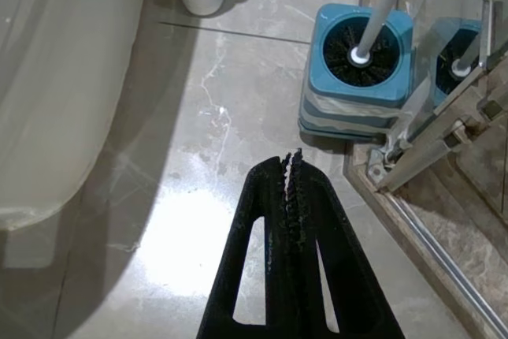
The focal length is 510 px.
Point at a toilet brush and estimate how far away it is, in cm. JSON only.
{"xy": [356, 90], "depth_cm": 50.6}
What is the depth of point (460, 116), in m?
0.39
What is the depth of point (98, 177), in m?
0.68
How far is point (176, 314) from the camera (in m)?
0.65
